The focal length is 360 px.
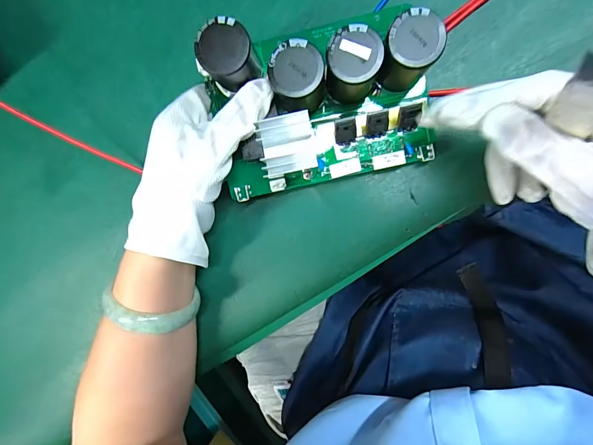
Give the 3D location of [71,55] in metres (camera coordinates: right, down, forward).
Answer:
(-0.197, -0.146, 0.319)

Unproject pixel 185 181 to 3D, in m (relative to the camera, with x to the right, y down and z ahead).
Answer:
(-0.072, -0.027, 0.235)

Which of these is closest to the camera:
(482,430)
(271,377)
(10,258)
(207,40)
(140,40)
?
(207,40)

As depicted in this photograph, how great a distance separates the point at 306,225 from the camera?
0.30 metres

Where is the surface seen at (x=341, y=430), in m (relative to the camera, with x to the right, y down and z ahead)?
(0.036, 0.164, 0.281)

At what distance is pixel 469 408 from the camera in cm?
25.4

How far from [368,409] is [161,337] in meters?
0.18

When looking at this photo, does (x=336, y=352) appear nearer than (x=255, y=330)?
No

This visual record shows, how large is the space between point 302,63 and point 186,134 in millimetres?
86

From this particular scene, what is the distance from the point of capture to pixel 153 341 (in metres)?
0.26

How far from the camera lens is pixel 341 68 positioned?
0.22 meters

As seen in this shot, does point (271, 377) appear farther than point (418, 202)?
Yes

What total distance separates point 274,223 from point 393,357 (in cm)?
18.9

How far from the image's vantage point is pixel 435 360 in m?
0.35

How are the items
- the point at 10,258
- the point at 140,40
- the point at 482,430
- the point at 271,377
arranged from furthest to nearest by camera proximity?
the point at 271,377 > the point at 10,258 > the point at 140,40 > the point at 482,430

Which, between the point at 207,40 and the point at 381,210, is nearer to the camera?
the point at 207,40

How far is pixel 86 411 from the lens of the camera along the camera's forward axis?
10.56 inches

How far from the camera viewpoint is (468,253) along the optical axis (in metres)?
0.52

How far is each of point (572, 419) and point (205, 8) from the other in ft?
1.37

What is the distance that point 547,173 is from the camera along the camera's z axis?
192mm

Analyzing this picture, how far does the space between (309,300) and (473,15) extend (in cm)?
25.1

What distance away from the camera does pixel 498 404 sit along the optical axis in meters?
0.26
